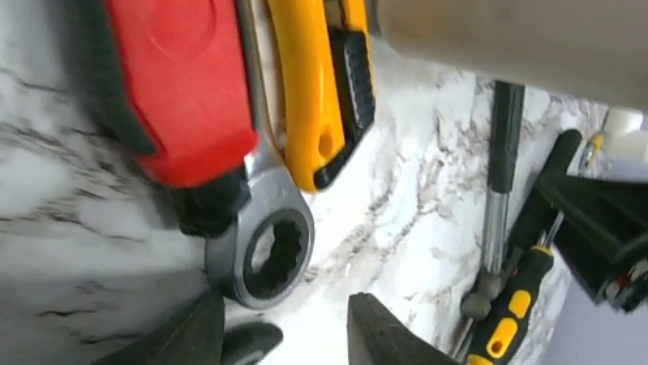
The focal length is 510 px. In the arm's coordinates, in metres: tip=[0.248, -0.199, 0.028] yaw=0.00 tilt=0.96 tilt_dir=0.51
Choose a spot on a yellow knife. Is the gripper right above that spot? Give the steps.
Yellow knife: at (310, 39)
Going straight down, the gripper lands at: (260, 293)
Error right in the picture ~ 0.016 m
Error up in the picture ~ 0.071 m
Picture right, in the arm's axes = (cos(yaw), sin(yaw)) = (cos(0.00), sin(0.00)) = (1.000, 0.000)
Picture up, in the arm's axes = (-sin(yaw), cos(yaw)) = (0.000, 1.000)
Move = error right * picture right + error up * picture up = 0.016 * (1.000, 0.000) + 0.071 * (0.000, 1.000) = (0.016, 0.071) m
Target = tip + move = (0.248, -0.199) + (0.016, 0.071) = (0.264, -0.128) m
Distance to move = sqrt(0.016**2 + 0.071**2) = 0.073 m
Lined up (within 0.02 m)? 0.073 >= 0.02, so no
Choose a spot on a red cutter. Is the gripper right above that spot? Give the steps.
Red cutter: at (167, 52)
Going straight down, the gripper lands at: (260, 293)
Error right in the picture ~ -0.034 m
Error up in the picture ~ 0.073 m
Picture right, in the arm's axes = (cos(yaw), sin(yaw)) = (cos(0.00), sin(0.00)) = (1.000, 0.000)
Picture up, in the arm's axes = (-sin(yaw), cos(yaw)) = (0.000, 1.000)
Move = error right * picture right + error up * picture up = -0.034 * (1.000, 0.000) + 0.073 * (0.000, 1.000) = (-0.034, 0.073) m
Target = tip + move = (0.248, -0.199) + (-0.034, 0.073) = (0.214, -0.126) m
Distance to move = sqrt((-0.034)**2 + 0.073**2) = 0.081 m
Lined up (within 0.02 m)? 0.081 >= 0.02, so no
